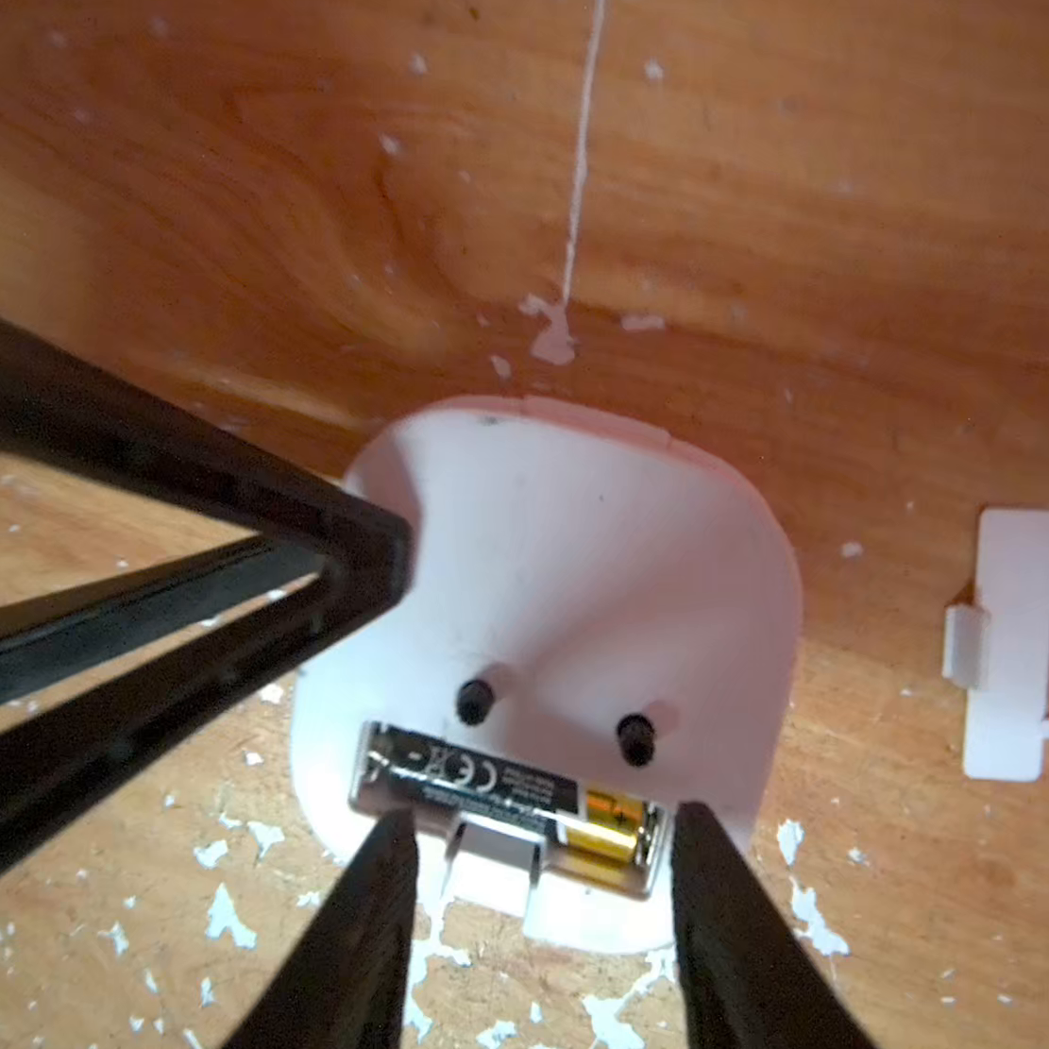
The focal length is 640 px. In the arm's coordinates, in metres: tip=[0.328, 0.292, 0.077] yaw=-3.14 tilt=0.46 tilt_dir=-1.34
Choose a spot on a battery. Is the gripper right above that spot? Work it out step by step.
Battery: pixel (595, 830)
Where the gripper would land: (564, 775)
Error right in the image ≈ 0.006 m
Error up in the image ≈ -0.009 m
Image right, in the arm's axes = (cos(yaw), sin(yaw)) = (cos(-3.14), sin(-3.14)) = (-1.000, -0.002)
Image up, in the arm's axes = (-sin(yaw), cos(yaw)) = (0.002, -1.000)
Move = error right × image right + error up × image up = 0.006 × (-1.000, -0.002) + (-0.009) × (0.002, -1.000) = (-0.006, 0.009) m
New position = tip + move = (0.328, 0.292) + (-0.006, 0.009) = (0.322, 0.301) m
Length of the move = √((-0.006)² + 0.009²) = 0.011 m
Lined up (within 0.02 m)? 0.011 < 0.02, so yes
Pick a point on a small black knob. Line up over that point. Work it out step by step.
Small black knob: pixel (633, 732)
Where the gripper would land: (564, 775)
Error right in the image ≈ 0.013 m
Error up in the image ≈ 0.009 m
Image right, in the arm's axes = (cos(yaw), sin(yaw)) = (cos(-3.14), sin(-3.14)) = (-1.000, -0.002)
Image up, in the arm's axes = (-sin(yaw), cos(yaw)) = (0.002, -1.000)
Move = error right × image right + error up × image up = 0.013 × (-1.000, -0.002) + 0.009 × (0.002, -1.000) = (-0.013, -0.009) m
New position = tip + move = (0.328, 0.292) + (-0.013, -0.009) = (0.315, 0.283) m
Length of the move = √((-0.013)² + (-0.009)²) = 0.016 m
Lined up to begin with (within 0.02 m)? 0.016 < 0.02, so yes
